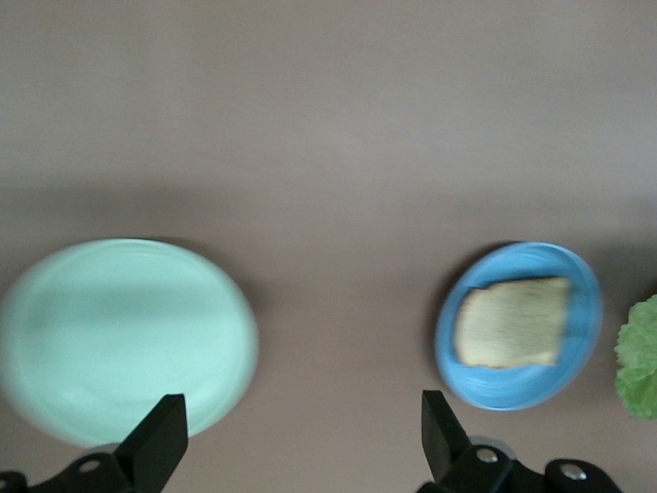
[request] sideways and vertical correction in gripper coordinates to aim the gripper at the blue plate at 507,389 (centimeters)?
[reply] It's 21.6 centimetres right and 12.6 centimetres down.
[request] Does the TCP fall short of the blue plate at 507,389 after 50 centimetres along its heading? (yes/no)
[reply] no
